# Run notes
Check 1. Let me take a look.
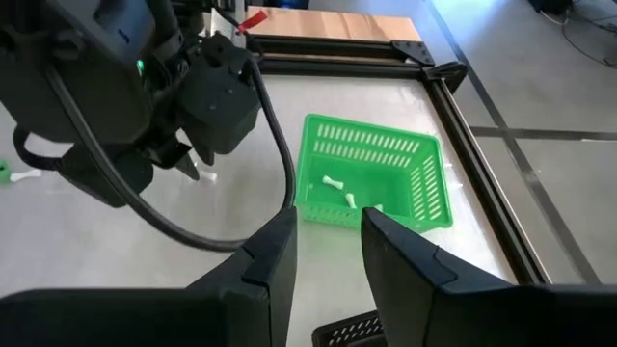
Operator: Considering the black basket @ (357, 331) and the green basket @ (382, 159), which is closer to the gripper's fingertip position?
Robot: the black basket
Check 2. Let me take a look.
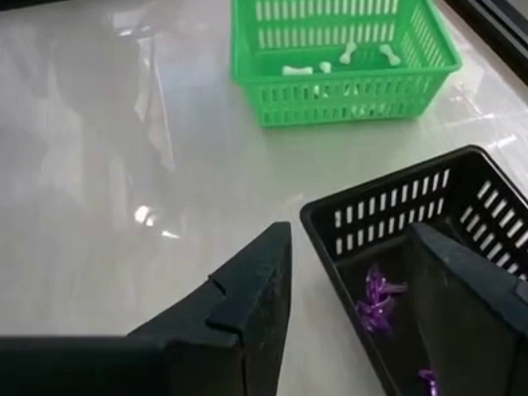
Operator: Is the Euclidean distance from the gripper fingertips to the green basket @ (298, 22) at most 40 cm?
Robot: yes
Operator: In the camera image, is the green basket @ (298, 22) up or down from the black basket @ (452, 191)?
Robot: up
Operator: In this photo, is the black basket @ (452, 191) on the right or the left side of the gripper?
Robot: right
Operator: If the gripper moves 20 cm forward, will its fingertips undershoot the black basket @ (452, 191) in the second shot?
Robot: no
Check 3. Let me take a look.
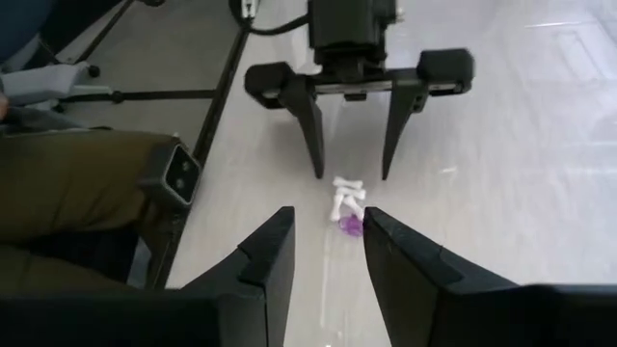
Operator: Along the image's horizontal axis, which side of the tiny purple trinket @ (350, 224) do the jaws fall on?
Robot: left
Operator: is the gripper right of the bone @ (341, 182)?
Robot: no
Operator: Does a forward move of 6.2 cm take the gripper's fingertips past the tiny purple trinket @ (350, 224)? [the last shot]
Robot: no
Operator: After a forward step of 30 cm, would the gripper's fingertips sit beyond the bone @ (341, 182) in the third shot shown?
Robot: yes
